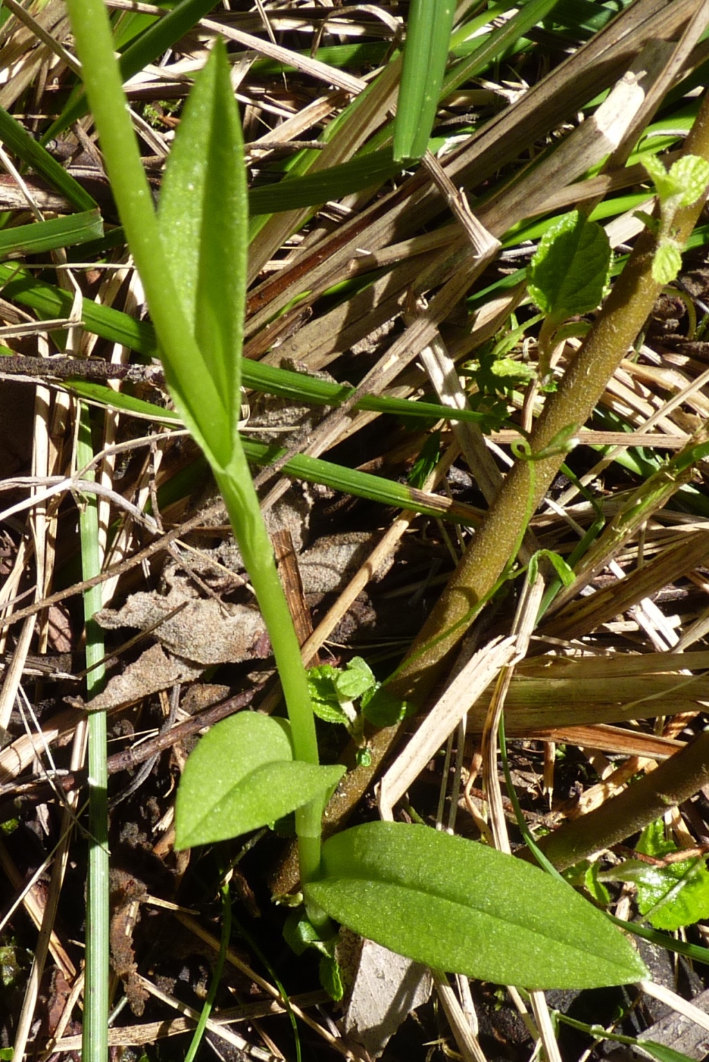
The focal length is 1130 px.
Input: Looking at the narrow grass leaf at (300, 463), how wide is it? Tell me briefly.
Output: Somewhere near 0.4 cm.
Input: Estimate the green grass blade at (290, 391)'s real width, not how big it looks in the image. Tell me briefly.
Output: Probably around 0.4 cm.
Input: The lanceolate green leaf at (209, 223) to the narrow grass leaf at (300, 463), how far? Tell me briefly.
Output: About 6.6 cm, straight-line.
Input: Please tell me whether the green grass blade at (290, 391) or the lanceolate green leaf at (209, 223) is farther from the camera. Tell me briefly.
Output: The green grass blade is more distant.
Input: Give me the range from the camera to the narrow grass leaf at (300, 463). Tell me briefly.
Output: It's roughly 19.8 cm from the lens.
